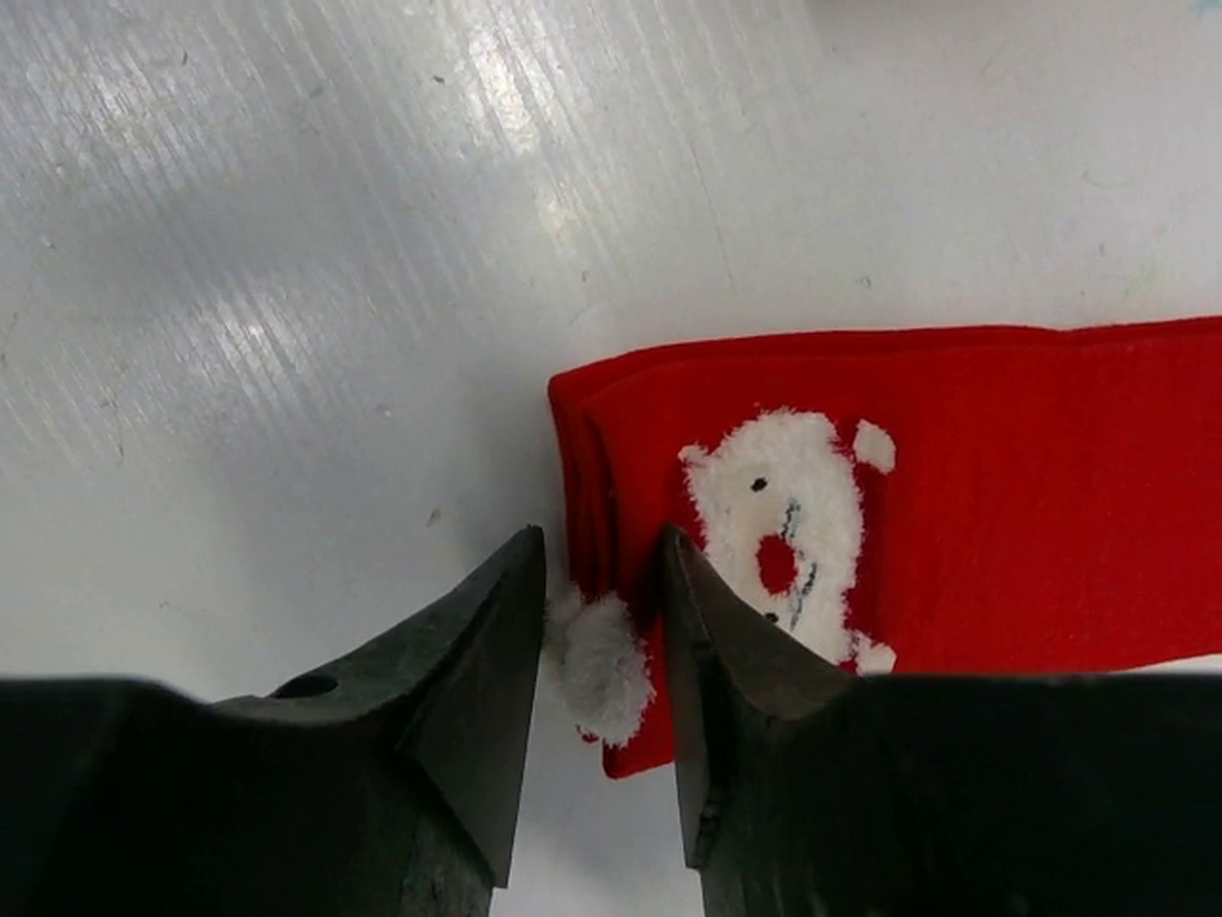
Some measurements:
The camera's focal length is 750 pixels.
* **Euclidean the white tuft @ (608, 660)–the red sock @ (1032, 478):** 9.8 cm.
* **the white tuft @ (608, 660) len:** 3.0 cm.
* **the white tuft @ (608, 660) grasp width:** 1.9 cm.
